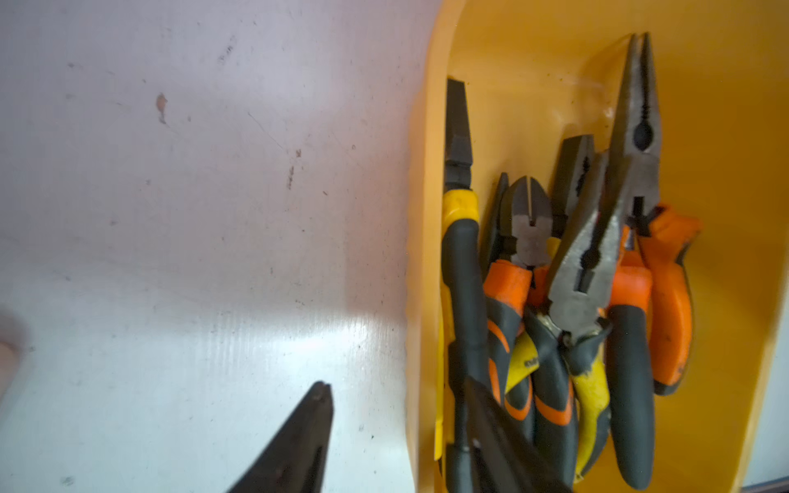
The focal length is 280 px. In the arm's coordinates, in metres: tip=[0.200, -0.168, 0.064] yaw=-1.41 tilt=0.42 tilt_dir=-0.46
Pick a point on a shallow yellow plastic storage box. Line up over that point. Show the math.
Shallow yellow plastic storage box: pixel (721, 67)
Where the gripper would land: (369, 329)
Error right in the image ≈ 0.151 m
Error up in the image ≈ 0.116 m
Image right, in the arm's axes = (cos(yaw), sin(yaw)) = (cos(-1.41), sin(-1.41)) = (0.160, -0.987)
Image up, in the arm's axes = (-sin(yaw), cos(yaw)) = (0.987, 0.160)
Move = error right * image right + error up * image up = 0.151 * (0.160, -0.987) + 0.116 * (0.987, 0.160) = (0.139, -0.130) m
Target = tip + move = (0.200, -0.168) + (0.139, -0.130) = (0.339, -0.298) m
Distance to move = sqrt(0.139^2 + (-0.130)^2) = 0.190 m
Lined up already (within 0.02 m)? 0.190 >= 0.02, so no
